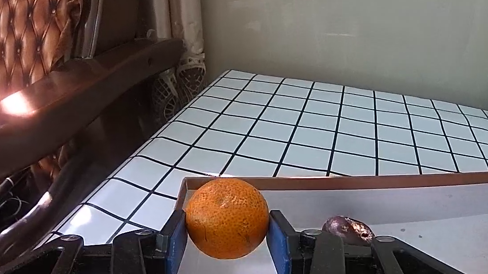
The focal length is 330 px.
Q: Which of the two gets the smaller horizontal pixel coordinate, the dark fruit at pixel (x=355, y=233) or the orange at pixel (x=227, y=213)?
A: The orange
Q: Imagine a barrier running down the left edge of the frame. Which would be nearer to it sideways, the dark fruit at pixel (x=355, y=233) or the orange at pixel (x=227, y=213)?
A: The orange
